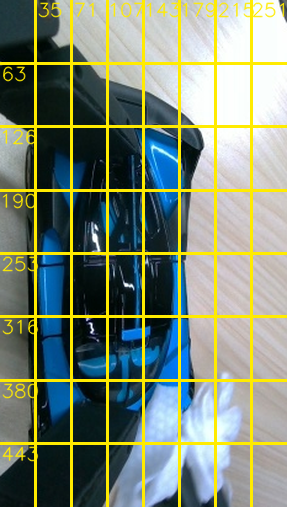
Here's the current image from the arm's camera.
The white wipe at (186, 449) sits 10.9 centimeters from the camera.
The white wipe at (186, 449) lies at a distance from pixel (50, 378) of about 6.5 centimeters.
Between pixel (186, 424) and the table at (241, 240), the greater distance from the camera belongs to the table at (241, 240).
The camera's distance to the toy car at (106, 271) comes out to 9.3 centimeters.
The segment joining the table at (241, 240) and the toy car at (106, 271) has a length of 11.0 centimeters.
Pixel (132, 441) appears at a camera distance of 7.8 centimeters.
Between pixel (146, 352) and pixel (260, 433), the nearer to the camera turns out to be pixel (146, 352).
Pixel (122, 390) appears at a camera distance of 9.7 centimeters.
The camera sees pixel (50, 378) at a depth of 9.1 centimeters.
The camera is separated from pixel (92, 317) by 9.2 centimeters.
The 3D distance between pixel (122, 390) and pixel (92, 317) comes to 3.0 centimeters.
